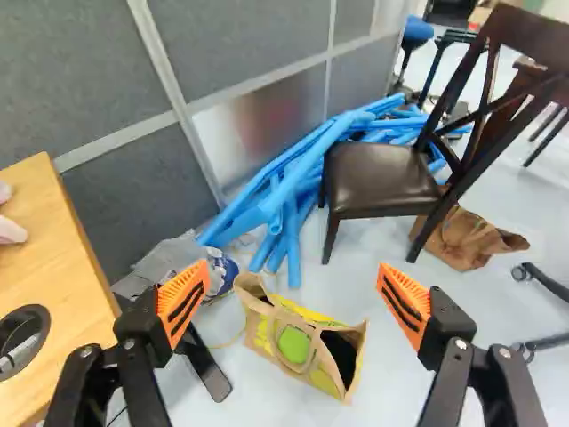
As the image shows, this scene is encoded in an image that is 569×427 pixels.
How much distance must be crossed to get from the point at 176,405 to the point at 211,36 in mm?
1280

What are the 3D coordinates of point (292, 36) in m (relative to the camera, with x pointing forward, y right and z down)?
(0.916, 0.004, -0.807)

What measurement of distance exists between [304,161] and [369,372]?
84.7cm

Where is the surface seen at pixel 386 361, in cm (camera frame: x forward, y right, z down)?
(81.5, 36.4, 53.3)

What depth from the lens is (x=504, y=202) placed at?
1.290m

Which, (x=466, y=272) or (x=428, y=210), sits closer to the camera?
(x=428, y=210)

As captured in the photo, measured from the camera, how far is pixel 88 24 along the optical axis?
0.488m

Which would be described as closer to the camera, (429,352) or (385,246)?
(429,352)

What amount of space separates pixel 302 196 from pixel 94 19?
3.154 ft

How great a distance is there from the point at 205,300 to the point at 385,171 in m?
0.929

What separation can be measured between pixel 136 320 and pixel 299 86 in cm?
124.9

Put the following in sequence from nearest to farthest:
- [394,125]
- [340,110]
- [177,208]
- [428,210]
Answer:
[428,210] → [177,208] → [394,125] → [340,110]

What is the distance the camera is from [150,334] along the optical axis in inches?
4.40

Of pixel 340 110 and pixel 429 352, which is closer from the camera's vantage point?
pixel 429 352

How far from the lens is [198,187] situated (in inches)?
37.77

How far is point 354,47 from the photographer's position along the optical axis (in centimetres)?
125.5

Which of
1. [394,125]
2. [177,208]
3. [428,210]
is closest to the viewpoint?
[428,210]

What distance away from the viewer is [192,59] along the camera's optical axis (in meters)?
0.690

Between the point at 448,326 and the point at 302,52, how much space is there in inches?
48.75

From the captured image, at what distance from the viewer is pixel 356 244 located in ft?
3.777

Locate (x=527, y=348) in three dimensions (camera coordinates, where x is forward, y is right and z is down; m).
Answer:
(0.760, 0.879, 0.467)

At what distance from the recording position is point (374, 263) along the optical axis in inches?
42.26

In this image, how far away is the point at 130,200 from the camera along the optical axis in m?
0.781
